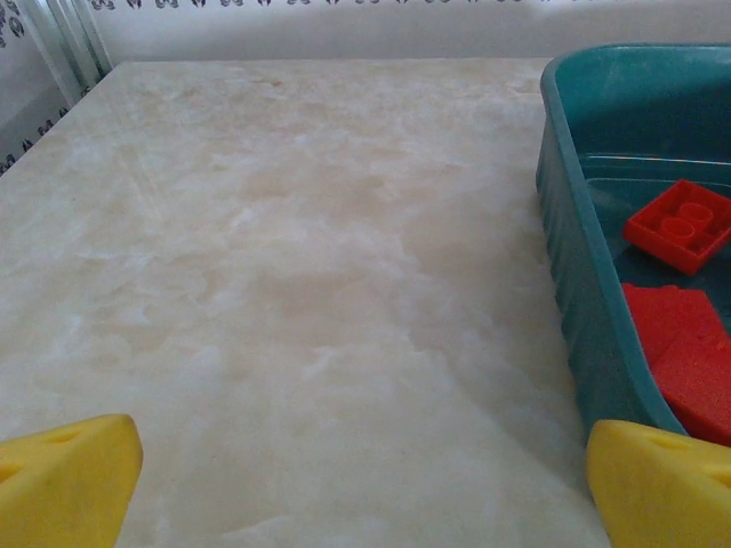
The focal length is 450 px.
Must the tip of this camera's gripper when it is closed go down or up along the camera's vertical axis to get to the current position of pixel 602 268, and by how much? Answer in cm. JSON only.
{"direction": "up", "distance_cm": 3.7}

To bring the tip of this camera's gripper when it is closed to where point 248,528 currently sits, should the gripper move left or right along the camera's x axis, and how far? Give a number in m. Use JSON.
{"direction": "left", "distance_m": 0.036}

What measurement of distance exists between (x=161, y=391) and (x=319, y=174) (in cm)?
15.5

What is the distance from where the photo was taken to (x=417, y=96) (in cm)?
33.9

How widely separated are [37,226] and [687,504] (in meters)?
0.30

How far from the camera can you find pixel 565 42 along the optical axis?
1.281 feet

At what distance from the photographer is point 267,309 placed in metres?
0.20

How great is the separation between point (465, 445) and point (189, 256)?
16.1 centimetres

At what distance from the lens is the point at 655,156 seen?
25.4cm

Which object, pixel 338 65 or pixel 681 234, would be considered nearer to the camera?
pixel 681 234

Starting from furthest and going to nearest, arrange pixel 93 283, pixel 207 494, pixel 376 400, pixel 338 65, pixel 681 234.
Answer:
1. pixel 338 65
2. pixel 93 283
3. pixel 681 234
4. pixel 376 400
5. pixel 207 494

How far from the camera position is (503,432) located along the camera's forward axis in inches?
6.36

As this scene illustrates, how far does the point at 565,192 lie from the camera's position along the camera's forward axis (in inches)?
6.26

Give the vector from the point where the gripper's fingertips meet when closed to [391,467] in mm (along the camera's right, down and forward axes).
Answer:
(11, 31, 61)

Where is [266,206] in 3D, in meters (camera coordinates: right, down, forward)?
(-0.052, -0.041, 0.257)

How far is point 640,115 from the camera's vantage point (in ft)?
0.80

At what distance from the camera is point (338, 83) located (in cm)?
35.9

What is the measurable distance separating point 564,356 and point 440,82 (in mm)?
253

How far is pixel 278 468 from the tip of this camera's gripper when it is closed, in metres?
0.08

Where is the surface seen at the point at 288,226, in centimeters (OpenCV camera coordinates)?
(-3.8, -2.8, 24.3)

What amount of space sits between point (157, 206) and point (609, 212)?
251 millimetres

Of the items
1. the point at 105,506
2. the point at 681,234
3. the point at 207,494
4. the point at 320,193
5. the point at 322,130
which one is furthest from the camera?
the point at 322,130

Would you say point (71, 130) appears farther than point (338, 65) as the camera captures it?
No

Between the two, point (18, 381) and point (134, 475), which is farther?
point (18, 381)

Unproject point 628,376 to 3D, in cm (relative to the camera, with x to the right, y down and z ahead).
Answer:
(6.3, 2.3, 10.3)

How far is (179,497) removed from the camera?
5.95 inches

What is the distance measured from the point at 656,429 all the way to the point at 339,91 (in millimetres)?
324
